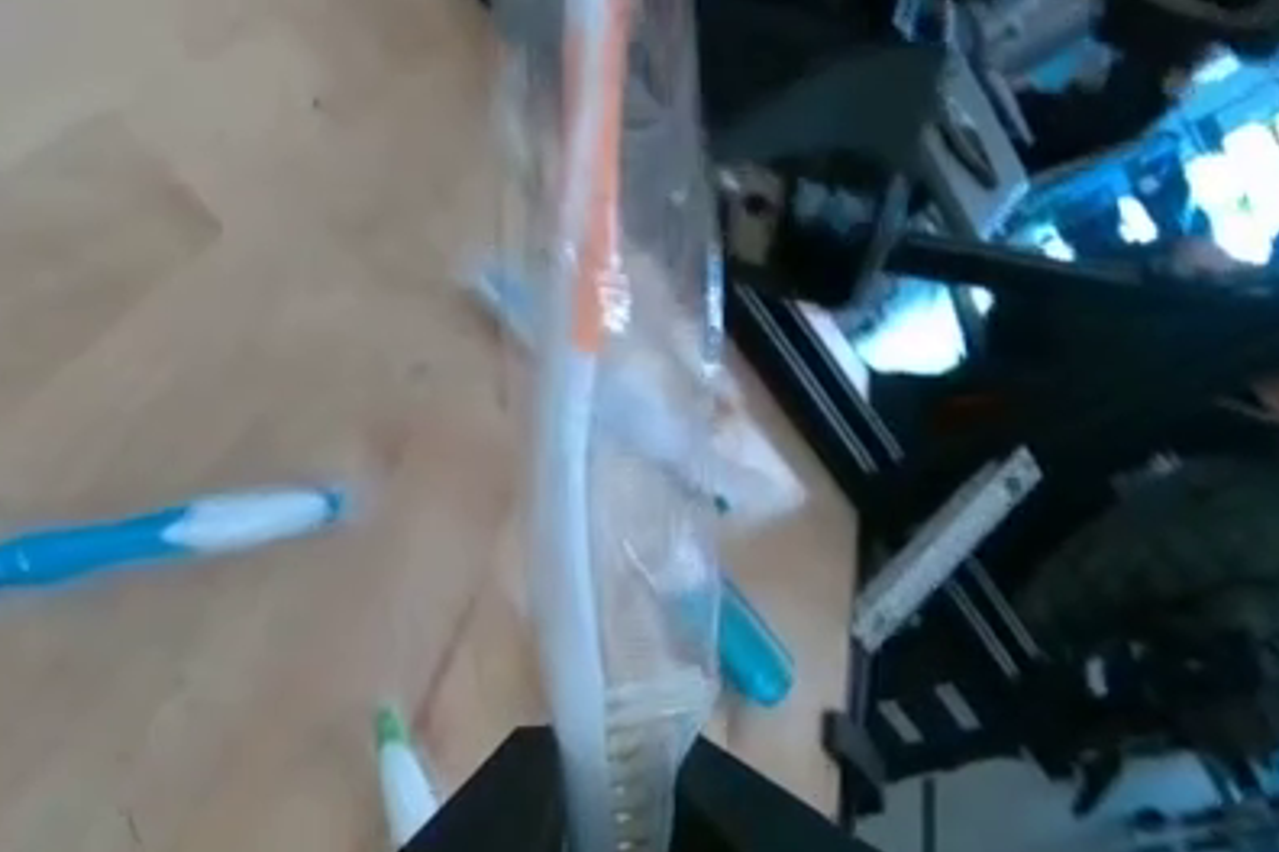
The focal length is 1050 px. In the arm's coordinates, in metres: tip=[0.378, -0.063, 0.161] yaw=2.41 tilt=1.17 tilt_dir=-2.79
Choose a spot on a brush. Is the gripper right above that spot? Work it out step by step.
Brush: pixel (589, 476)
Where the gripper would land: (599, 763)
Error right in the image ≈ -0.011 m
Error up in the image ≈ 0.026 m
Image right, in the arm's axes = (cos(yaw), sin(yaw)) = (cos(2.41), sin(2.41)) = (-0.744, 0.668)
Image up, in the arm's axes = (-sin(yaw), cos(yaw)) = (-0.668, -0.744)
Move = error right * image right + error up * image up = -0.011 * (-0.744, 0.668) + 0.026 * (-0.668, -0.744) = (-0.009, -0.027) m
Goal = tip + move = (0.378, -0.063) + (-0.009, -0.027) = (0.369, -0.090) m
Length of the move = sqrt((-0.009)^2 + (-0.027)^2) = 0.028 m
Lined up (within 0.02 m)? 0.028 >= 0.02, so no
